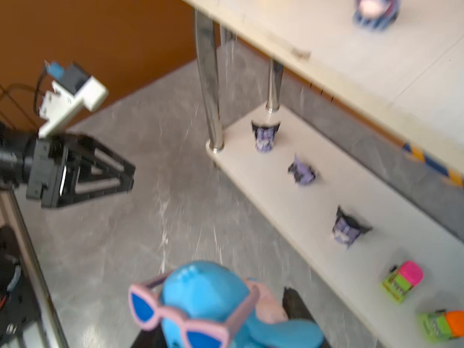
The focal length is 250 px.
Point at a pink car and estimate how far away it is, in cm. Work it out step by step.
Position in the image: (403, 281)
Opposite edges: (389, 294), (416, 264)
Span in the image = √((416 - 389)² + (294 - 264)²) = 40 px
Actual span ≈ 5.3 cm
Distance from the camera = focal length × actual span / span in the image = 250 × 5.3 / 40 = 33.1 cm
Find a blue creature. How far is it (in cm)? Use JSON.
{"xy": [211, 314], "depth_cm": 6.3}
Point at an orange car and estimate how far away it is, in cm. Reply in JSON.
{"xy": [447, 324], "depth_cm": 30.8}
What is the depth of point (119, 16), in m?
0.616
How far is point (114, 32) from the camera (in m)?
0.626
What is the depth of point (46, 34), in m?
0.541
